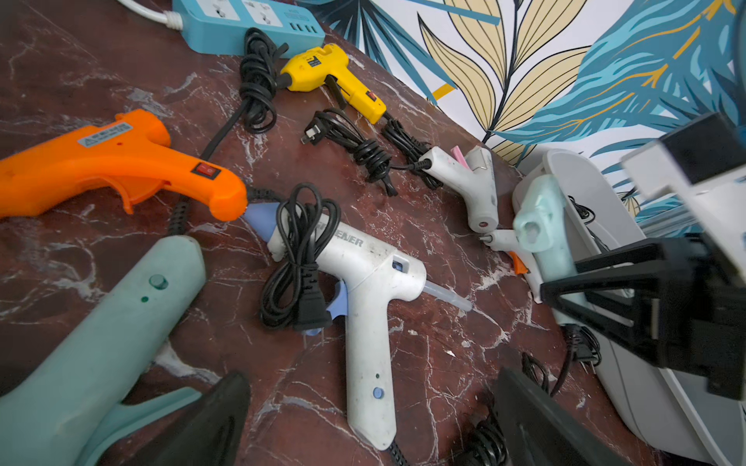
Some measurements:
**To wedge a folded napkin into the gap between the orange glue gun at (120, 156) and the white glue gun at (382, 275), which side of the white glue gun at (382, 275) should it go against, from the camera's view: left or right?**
left

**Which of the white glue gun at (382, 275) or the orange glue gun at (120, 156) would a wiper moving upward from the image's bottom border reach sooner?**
the white glue gun

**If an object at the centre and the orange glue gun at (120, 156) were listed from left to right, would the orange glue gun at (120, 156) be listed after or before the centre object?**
before

